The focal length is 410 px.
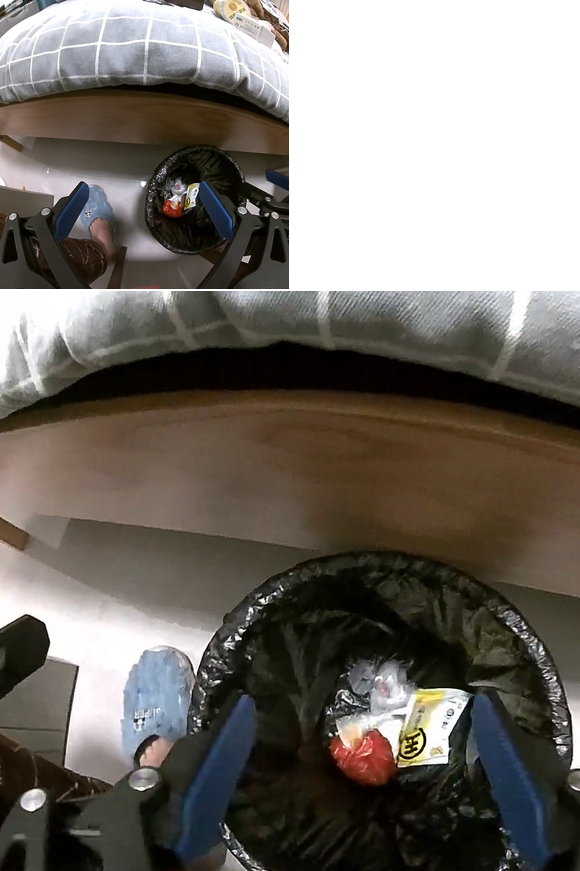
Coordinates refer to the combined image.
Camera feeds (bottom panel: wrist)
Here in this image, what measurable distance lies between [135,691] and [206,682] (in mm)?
337

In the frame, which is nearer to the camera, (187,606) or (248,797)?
(248,797)

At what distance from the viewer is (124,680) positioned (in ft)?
2.04

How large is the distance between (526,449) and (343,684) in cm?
39.3

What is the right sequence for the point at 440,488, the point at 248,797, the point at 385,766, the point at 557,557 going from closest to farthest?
the point at 440,488
the point at 557,557
the point at 248,797
the point at 385,766

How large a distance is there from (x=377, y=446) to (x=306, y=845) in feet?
1.04

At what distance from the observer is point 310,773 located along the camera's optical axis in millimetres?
408

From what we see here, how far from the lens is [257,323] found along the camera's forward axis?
10.1 cm

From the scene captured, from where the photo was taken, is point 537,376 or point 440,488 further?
point 440,488

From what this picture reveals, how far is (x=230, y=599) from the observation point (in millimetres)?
609

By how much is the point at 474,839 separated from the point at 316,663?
227mm

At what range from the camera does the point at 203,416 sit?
18.5 cm

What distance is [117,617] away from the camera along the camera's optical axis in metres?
0.66

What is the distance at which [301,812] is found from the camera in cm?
34.5

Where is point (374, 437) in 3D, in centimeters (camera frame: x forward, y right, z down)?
(16.6, 3.5, -6.3)

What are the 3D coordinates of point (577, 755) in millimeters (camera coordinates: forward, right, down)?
(405, 371, 234)

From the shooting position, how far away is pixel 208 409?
0.18 m
